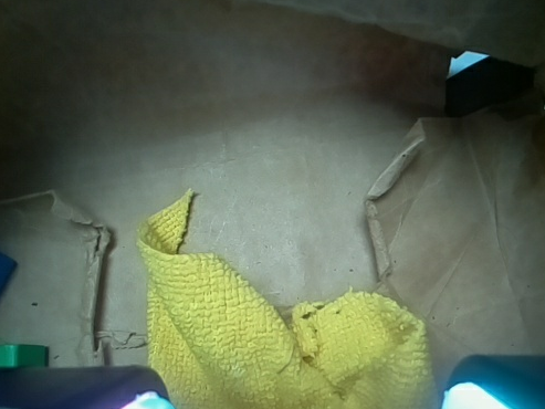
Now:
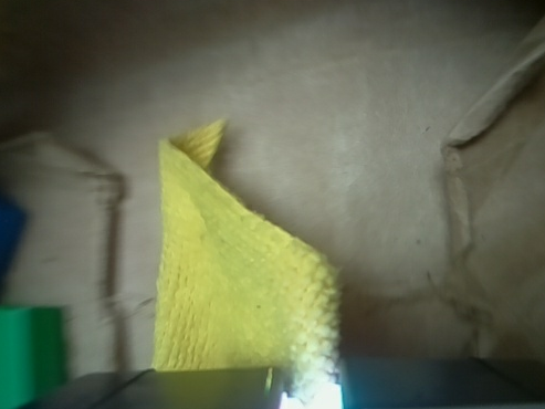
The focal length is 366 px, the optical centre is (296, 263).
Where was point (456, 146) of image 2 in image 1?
[372, 200]
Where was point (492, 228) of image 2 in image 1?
[399, 256]
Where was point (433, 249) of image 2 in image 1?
[362, 274]
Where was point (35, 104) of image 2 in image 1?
[34, 169]
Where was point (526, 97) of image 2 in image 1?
[410, 172]
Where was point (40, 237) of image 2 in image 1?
[29, 282]
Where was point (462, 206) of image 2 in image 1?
[378, 243]
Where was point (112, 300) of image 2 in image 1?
[99, 335]
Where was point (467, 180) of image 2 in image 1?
[378, 226]
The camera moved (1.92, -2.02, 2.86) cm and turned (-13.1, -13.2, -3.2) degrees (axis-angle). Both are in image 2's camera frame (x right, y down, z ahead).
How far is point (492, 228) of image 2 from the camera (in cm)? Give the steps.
Same point in image 1: (399, 256)
Lens distortion: small
Without the rotation = (399, 256) rotated by (13.1, 13.2, 3.2) degrees = (506, 174)
Disparity in y = 174 - 228 = -54 px
Pixels from centre = 174 - 263 = -89 px
Depth = (focal length * move down - pixels from centre * move ahead) / disparity = (366 * (-2.02) - (-89) * 2.86) / (-54) = (-739.32 - (-254.54)) / (-54) = -484.78 / (-54) = 9.0 cm
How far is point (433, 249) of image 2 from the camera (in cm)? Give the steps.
Same point in image 1: (362, 274)
Lens distortion: small
Without the rotation = (362, 274) rotated by (13.1, 13.2, 3.2) degrees = (459, 193)
Disparity in y = 193 - 249 = -56 px
Pixels from centre = 193 - 263 = -70 px
Depth = (focal length * move down - pixels from centre * move ahead) / disparity = (366 * (-2.02) - (-70) * 2.86) / (-56) = (-739.32 - (-200.2)) / (-56) = -539.12 / (-56) = 9.6 cm
